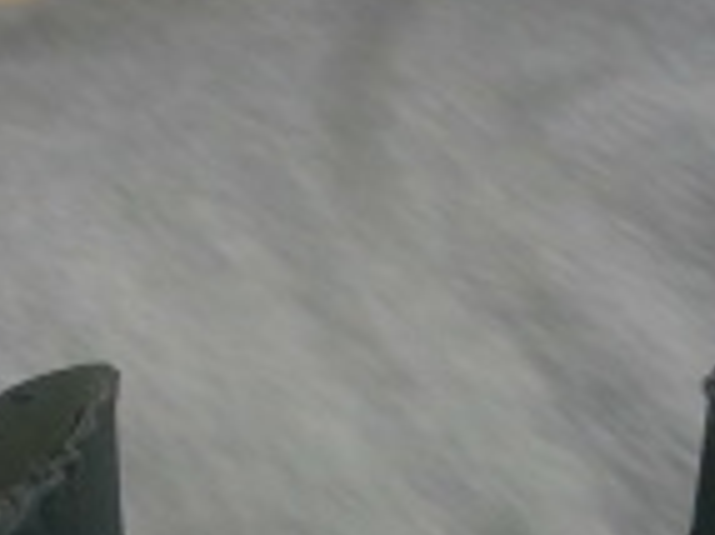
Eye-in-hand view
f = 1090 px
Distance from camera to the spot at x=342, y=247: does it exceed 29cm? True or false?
False.
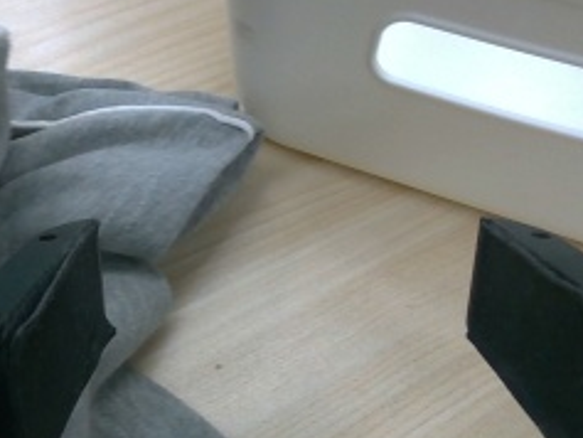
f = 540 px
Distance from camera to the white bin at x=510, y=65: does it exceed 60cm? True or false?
False.
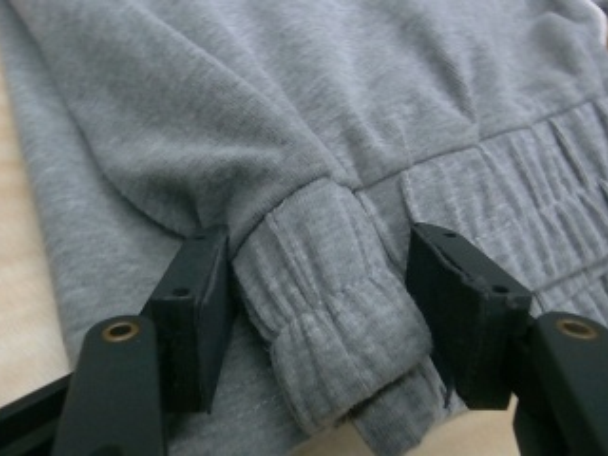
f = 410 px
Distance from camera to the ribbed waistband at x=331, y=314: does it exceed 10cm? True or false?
False.
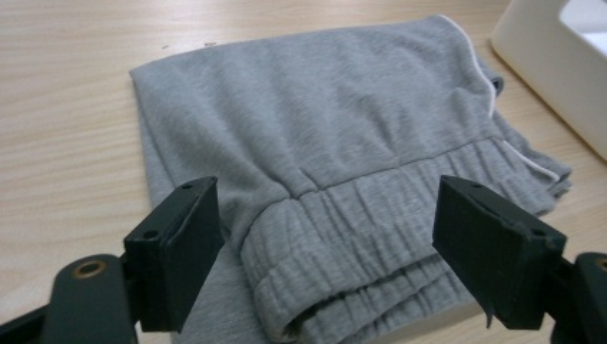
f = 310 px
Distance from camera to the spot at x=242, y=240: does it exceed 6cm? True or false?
True.
